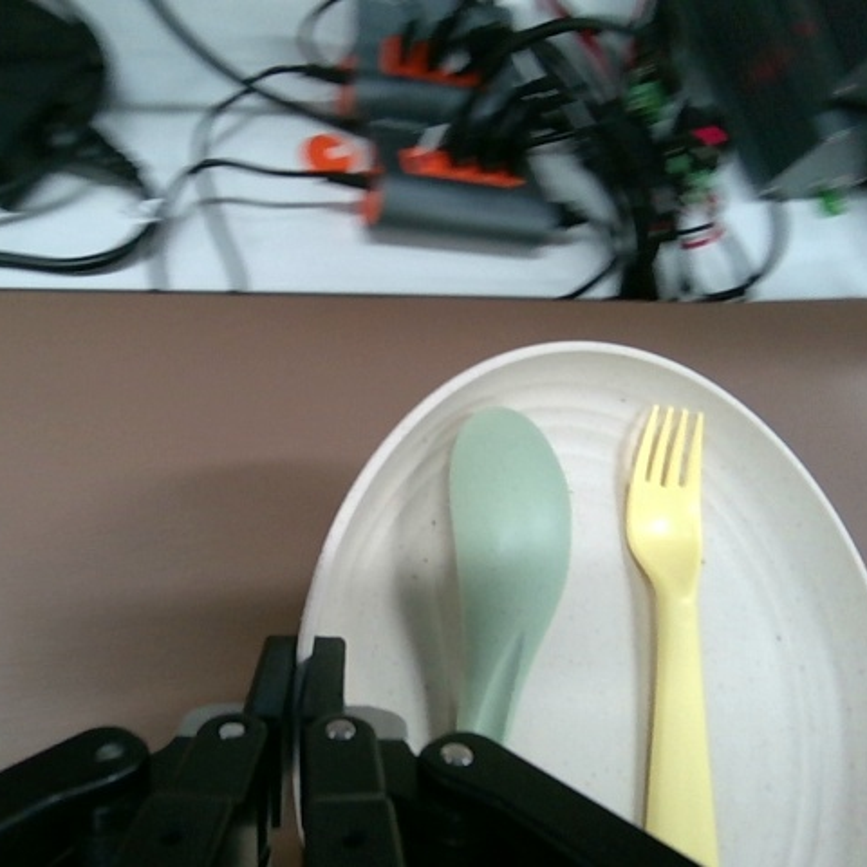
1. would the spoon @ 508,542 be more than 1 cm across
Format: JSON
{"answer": true}
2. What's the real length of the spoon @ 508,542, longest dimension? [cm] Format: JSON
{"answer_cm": 7.9}
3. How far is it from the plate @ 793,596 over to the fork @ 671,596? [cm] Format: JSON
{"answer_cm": 4.0}
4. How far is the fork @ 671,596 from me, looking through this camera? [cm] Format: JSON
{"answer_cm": 18.8}
